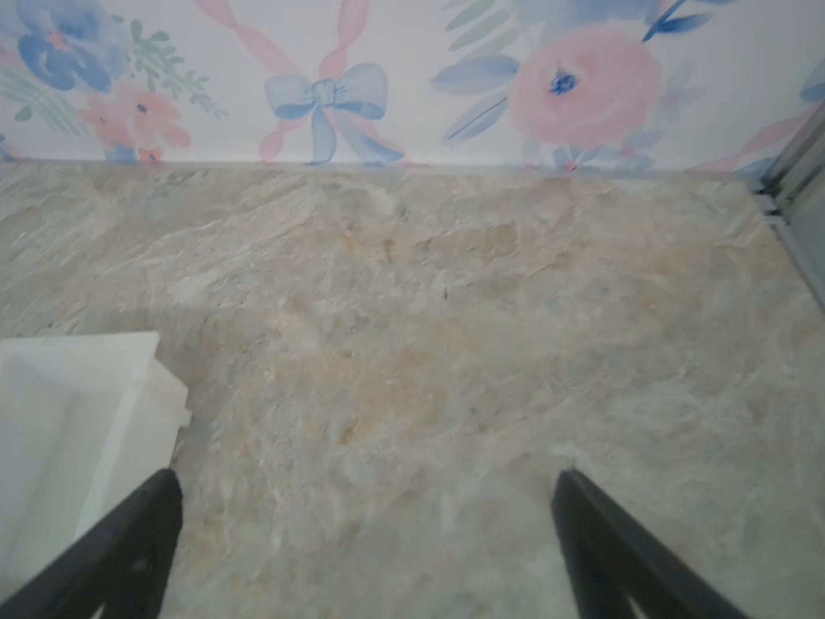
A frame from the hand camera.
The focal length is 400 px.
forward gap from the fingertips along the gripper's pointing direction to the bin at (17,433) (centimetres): 14.0
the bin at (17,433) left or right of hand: left
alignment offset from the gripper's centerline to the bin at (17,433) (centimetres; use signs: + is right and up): -26.5, -14.0
